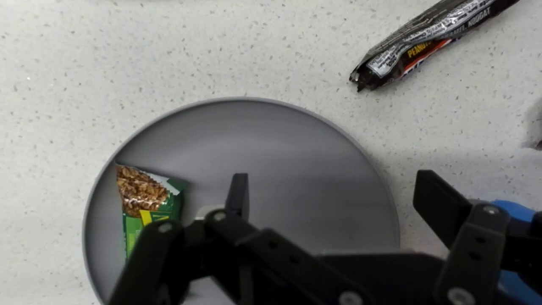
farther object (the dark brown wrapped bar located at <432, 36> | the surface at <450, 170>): surface at <450, 170>
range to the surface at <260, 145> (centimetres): 25
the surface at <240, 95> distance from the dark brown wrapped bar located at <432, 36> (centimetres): 15
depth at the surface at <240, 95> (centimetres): 25
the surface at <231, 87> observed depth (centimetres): 24
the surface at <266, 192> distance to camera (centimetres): 26
